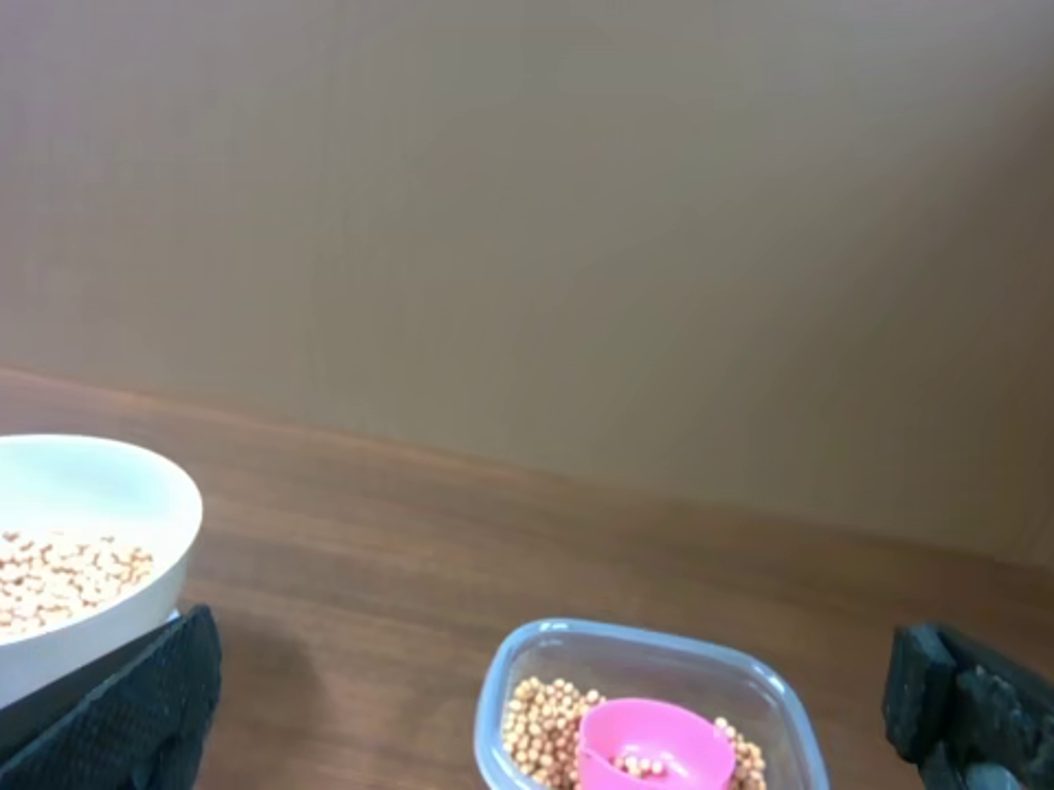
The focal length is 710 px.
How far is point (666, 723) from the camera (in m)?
0.364
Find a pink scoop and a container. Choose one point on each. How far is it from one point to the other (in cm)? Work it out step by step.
Pink scoop: at (633, 727), depth ≈ 36.2 cm
Container: at (629, 661), depth ≈ 38.3 cm
Gap in the image plane ≈ 2.6 cm
Depth gap = 38.3 - 36.2 = 2.1 cm
Distance = √(gap in the image plane² + depth gap²) = √(2.6² + 2.1²) = 3.3 cm
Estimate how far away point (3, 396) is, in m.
0.618
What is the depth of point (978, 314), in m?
0.608
